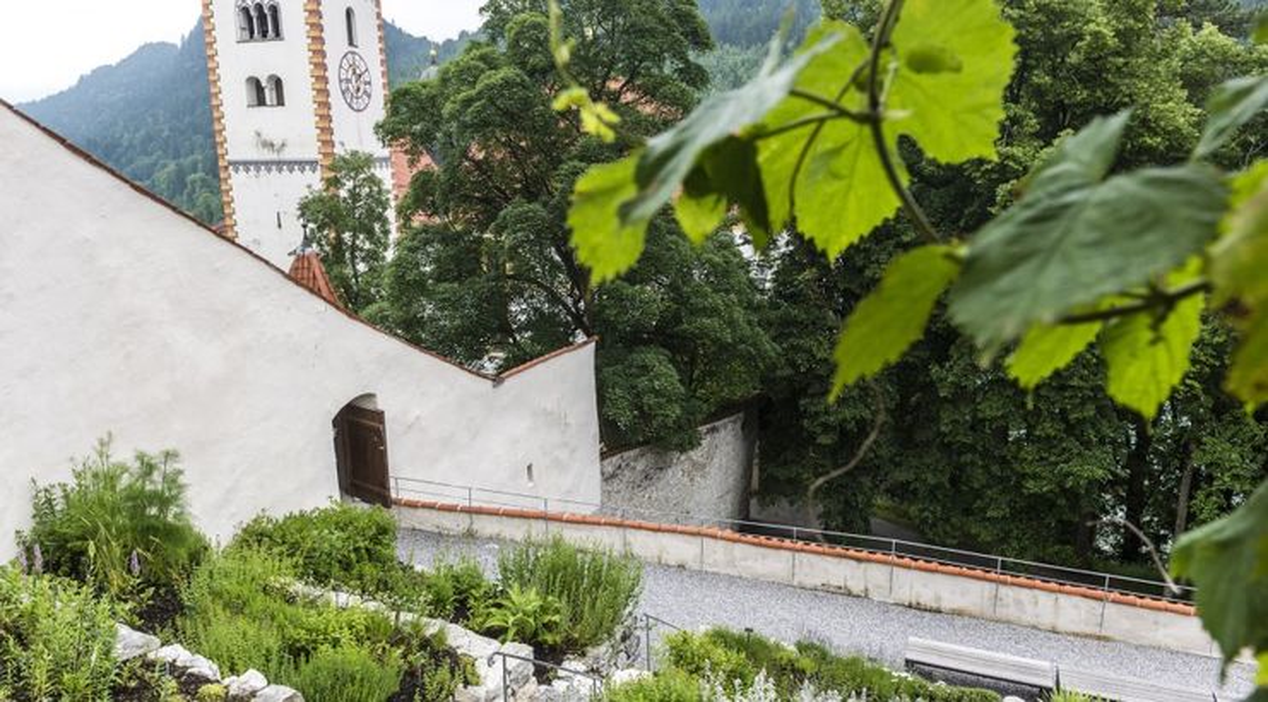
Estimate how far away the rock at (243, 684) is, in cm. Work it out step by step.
Endpoints: (227, 693), (265, 677)
True span ≈ 19.1 cm
Apparent span = sqrt((265 - 227)^2 + (693 - 677)^2) = 41 px
Focal length ≈ 900 px
Depth = focal length * true span / apparent span = 900 * 19.1 / 41 = 419.3 cm
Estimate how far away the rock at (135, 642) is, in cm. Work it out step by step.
Endpoints: (114, 642), (161, 642)
True span ≈ 23.0 cm
Apparent span = 161 - 114 = 47 px
Depth = focal length * true span / apparent span = 900 * 23.0 / 47 = 440.4 cm
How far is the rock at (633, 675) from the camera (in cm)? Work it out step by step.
Endpoints: (610, 680), (650, 672)
True span ≈ 23.6 cm
Apparent span = sqrt((650 - 610)^2 + (680 - 672)^2) = 41 px
Depth = focal length * true span / apparent span = 900 * 23.6 / 41 = 518.0 cm
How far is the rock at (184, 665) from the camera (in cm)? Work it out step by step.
Endpoints: (153, 651), (221, 679)
True span ≈ 35.6 cm
Apparent span = sqrt((221 - 153)^2 + (679 - 651)^2) = 74 px
Depth = focal length * true span / apparent span = 900 * 35.6 / 74 = 433.0 cm
